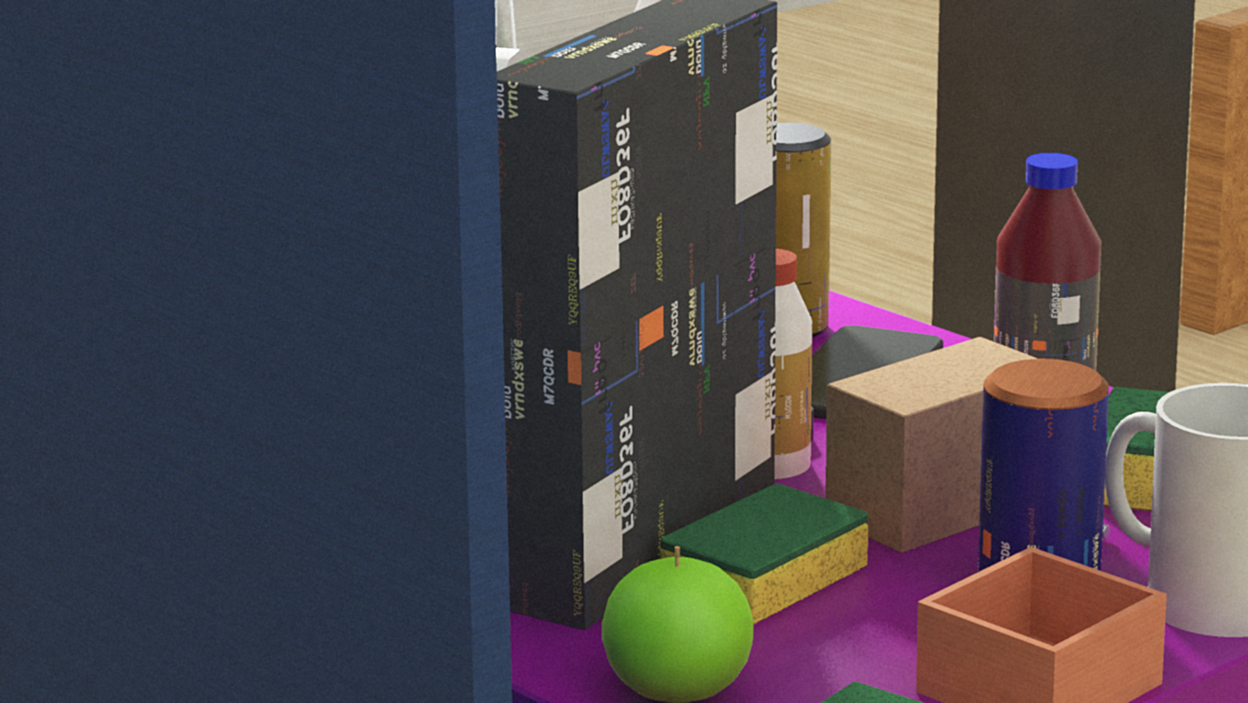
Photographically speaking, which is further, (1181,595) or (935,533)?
(935,533)

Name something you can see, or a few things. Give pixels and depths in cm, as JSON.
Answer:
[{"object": "mug", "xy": [1193, 505], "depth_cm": 174.5}]

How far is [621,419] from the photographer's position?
177.1 centimetres

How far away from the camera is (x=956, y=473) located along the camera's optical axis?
1.877 m

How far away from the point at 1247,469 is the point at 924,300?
2714 mm

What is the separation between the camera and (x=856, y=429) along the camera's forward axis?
73.76 inches

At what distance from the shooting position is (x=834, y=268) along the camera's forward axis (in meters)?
4.564

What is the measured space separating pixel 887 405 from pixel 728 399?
0.089 m

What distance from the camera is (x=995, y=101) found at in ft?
10.850

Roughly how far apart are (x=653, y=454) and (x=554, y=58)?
0.225 m

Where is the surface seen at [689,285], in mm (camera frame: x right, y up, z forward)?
(35, 36, 1809)

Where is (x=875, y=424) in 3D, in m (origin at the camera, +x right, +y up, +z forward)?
(0.139, -0.040, 1.859)

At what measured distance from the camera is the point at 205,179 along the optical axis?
141.2 cm

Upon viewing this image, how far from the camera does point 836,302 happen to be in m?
2.254

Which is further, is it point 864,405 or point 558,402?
point 864,405

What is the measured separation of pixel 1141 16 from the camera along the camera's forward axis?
3.273 metres

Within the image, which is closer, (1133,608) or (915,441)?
(1133,608)

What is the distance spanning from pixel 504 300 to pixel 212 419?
0.312 metres
